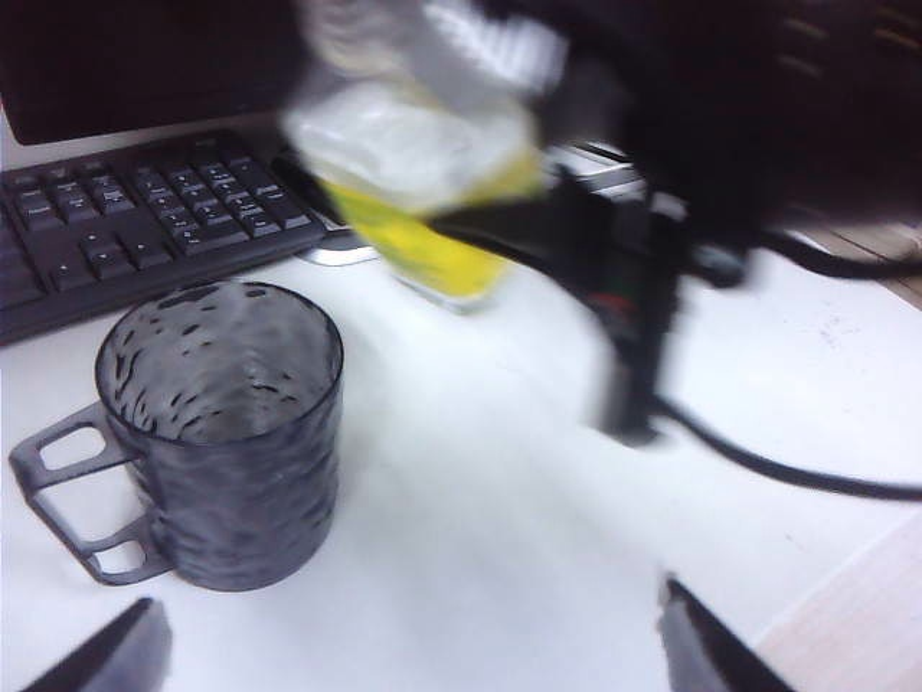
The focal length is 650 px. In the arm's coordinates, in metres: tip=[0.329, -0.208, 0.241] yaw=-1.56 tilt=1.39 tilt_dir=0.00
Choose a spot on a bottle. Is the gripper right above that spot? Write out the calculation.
Bottle: pixel (412, 172)
Spot straight below the gripper: below the picture
Offset right in the picture ≈ -0.012 m
Offset up in the picture ≈ 0.133 m
Picture right, in the arm's axes = (cos(yaw), sin(yaw)) = (cos(-1.56), sin(-1.56)) = (0.011, -1.000)
Picture up, in the arm's axes = (-sin(yaw), cos(yaw)) = (1.000, 0.011)
Move = offset right × picture right + offset up × picture up = -0.012 × (0.011, -1.000) + 0.133 × (1.000, 0.011) = (0.133, 0.013) m
Target = tip + move = (0.329, -0.208) + (0.133, 0.013) = (0.462, -0.195) m
Distance to move = √(0.133² + 0.013²) = 0.134 m
Lined up (within 0.02 m)? 0.134 ≥ 0.02, so no
